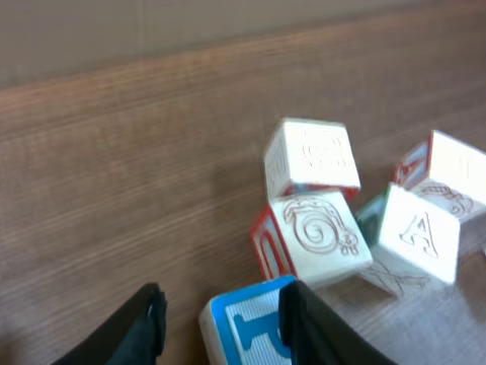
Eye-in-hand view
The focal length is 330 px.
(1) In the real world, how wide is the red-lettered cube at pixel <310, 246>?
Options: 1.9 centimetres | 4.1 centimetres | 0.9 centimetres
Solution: 4.1 centimetres
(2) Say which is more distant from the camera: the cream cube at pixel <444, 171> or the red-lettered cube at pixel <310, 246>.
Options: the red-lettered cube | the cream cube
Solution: the cream cube
